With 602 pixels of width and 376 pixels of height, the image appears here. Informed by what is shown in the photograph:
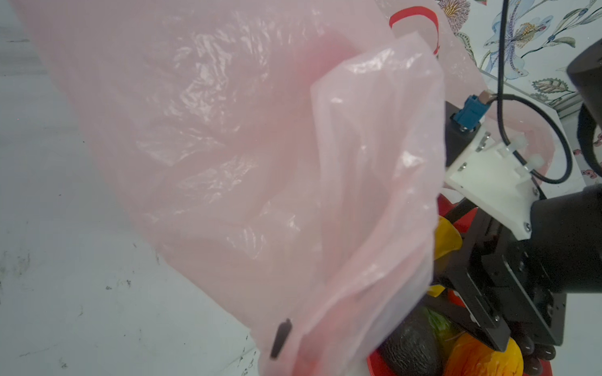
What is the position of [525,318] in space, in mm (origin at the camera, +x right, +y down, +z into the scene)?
(140, 76, 174)

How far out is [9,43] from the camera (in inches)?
9.08

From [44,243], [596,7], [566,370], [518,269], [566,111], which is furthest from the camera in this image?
[566,111]

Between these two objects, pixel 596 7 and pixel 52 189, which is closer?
pixel 52 189

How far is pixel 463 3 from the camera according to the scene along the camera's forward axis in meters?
0.528

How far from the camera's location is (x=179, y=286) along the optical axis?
0.741 feet

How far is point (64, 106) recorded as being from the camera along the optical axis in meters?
0.233

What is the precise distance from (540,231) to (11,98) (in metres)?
0.403

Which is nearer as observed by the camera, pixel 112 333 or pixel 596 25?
pixel 112 333

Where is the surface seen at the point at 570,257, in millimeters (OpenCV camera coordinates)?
(156, 38, 162)

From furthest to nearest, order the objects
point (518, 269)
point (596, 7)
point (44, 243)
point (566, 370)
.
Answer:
point (596, 7) > point (566, 370) > point (44, 243) > point (518, 269)

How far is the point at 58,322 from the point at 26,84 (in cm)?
18.8

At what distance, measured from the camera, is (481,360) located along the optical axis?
0.231 metres

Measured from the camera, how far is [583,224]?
0.520 ft

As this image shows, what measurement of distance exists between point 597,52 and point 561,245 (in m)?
0.098

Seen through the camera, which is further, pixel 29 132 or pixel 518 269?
pixel 29 132

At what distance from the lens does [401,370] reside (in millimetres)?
248

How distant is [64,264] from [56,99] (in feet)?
0.445

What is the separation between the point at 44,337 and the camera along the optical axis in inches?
7.15

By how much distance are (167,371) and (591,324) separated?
635mm

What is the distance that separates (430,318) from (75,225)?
1.063 feet

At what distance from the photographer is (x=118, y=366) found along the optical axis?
19.3 cm

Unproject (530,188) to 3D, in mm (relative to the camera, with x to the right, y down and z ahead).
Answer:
(157, 0, 190)
